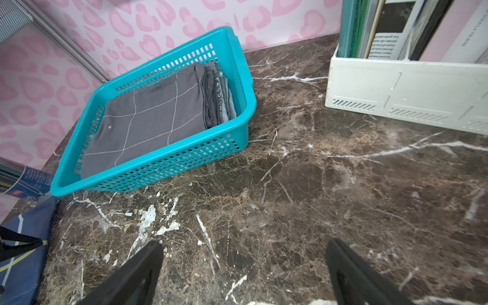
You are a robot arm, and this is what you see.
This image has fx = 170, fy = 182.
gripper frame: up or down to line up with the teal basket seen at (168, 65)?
It's up in the gripper's frame.
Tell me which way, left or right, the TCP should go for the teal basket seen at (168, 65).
Looks like left.
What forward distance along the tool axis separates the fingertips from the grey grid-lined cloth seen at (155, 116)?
26 centimetres along the approach axis.
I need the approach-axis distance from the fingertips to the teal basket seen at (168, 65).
Close to 37 centimetres.
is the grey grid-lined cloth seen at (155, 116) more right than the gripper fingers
no
